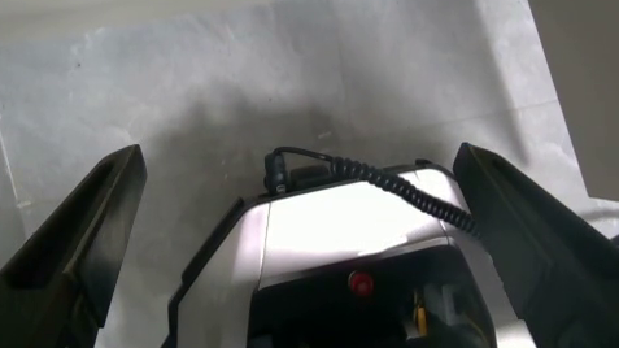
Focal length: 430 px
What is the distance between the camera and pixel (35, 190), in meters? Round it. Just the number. 0.63
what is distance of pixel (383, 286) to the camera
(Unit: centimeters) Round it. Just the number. 52
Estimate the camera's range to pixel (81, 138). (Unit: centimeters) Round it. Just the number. 64
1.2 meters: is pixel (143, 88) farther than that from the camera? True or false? False
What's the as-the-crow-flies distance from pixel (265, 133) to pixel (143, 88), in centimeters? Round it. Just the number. 21
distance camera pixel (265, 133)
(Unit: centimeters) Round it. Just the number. 71
